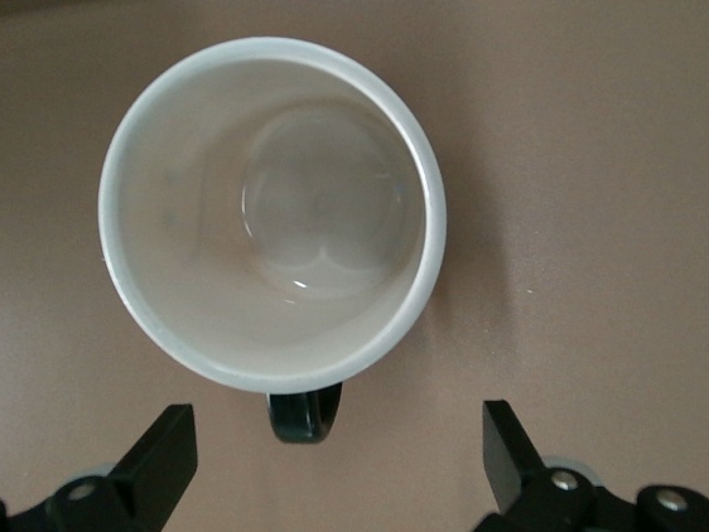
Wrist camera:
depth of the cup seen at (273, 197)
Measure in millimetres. Approximately 216 mm.
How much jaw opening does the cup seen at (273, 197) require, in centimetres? Approximately 9.7 cm.
